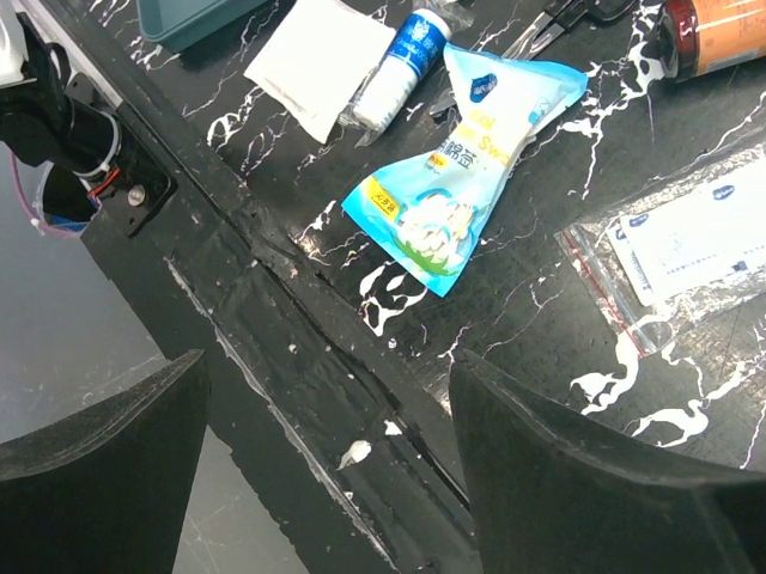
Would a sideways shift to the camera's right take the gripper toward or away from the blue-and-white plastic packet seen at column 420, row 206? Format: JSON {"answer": "toward"}
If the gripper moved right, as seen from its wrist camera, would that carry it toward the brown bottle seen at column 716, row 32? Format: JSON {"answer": "yes"}
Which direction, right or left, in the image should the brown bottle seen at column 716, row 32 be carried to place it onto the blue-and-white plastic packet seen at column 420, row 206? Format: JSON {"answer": "left"}
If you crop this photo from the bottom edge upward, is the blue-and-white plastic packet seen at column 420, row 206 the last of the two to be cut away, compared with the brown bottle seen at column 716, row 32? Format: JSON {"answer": "no"}
